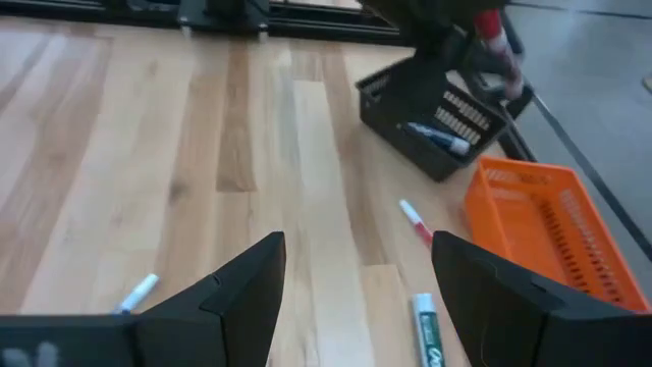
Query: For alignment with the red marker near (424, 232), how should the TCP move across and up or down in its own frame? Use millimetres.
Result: In the gripper's own frame, pointing the fingers straight at the red marker near (424, 232) calls for a shift of 86 mm to the right and 106 mm down.
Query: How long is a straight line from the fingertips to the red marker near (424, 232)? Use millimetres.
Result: 241 mm, roughly.
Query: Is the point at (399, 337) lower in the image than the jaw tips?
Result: Yes.
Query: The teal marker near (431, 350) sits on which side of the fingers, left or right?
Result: Right, judging by the image.
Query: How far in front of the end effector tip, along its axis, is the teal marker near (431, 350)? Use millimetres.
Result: 98 mm from the fingertips.
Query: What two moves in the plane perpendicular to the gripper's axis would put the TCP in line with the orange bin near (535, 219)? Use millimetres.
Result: In gripper coordinates, pointing the fingers straight at the orange bin near (535, 219) calls for a shift of 222 mm to the right and 110 mm down.
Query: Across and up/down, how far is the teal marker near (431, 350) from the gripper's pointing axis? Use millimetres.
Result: Move 70 mm to the right and 154 mm down.
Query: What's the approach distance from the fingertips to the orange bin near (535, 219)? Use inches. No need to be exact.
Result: Estimated 9 in.
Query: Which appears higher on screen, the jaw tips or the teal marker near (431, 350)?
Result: In the frame, the jaw tips appear higher than the teal marker near (431, 350).
